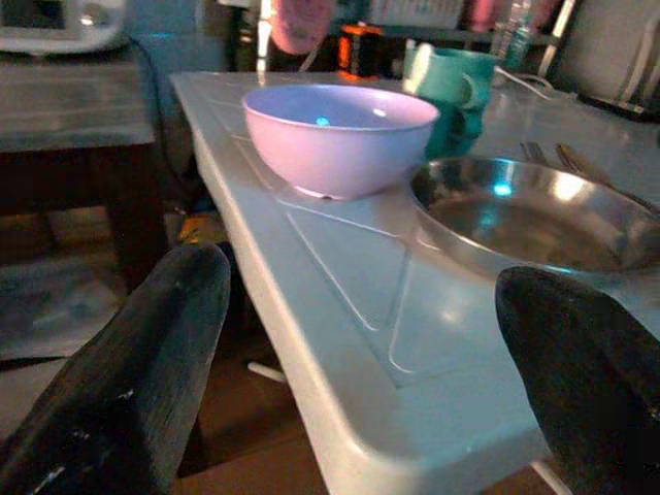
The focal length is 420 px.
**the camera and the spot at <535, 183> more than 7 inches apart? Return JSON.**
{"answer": true}

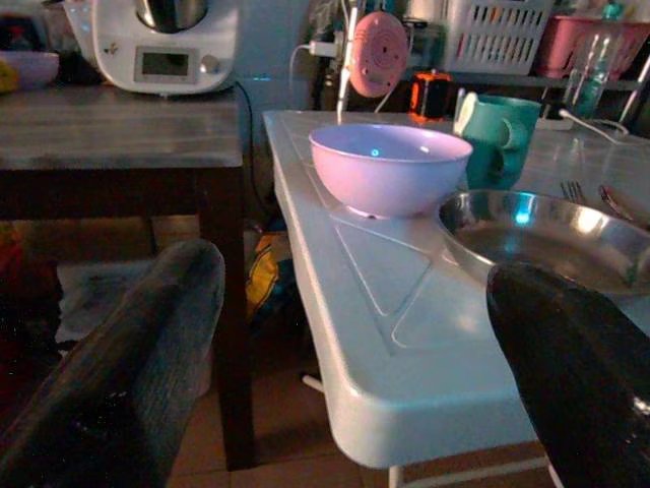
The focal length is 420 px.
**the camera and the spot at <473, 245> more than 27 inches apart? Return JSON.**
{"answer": false}

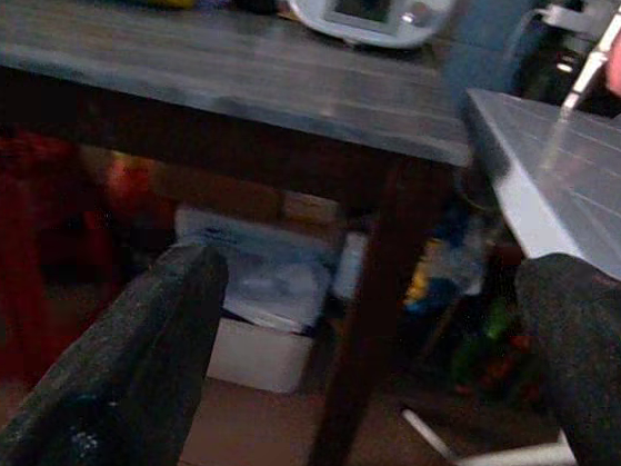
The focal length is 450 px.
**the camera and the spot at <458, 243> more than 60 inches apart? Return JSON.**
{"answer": false}

